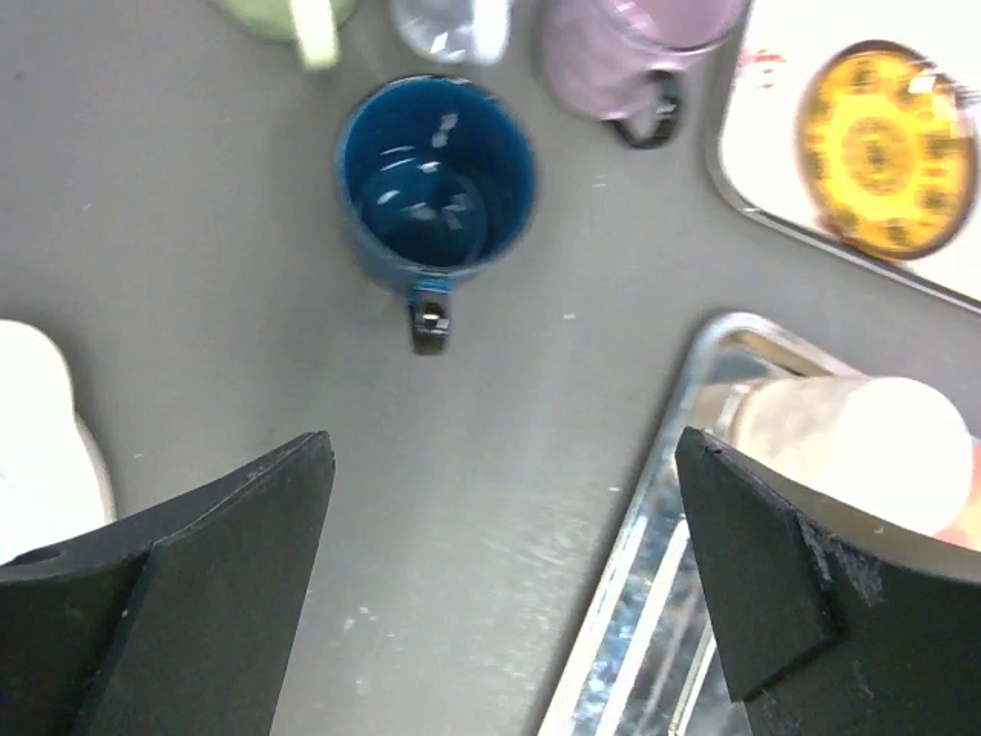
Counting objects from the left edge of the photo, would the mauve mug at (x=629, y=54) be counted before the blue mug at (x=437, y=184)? no
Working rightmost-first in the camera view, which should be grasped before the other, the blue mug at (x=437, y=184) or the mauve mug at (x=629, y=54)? the mauve mug
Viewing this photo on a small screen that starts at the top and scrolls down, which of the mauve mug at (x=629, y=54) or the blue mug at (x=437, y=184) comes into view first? the mauve mug
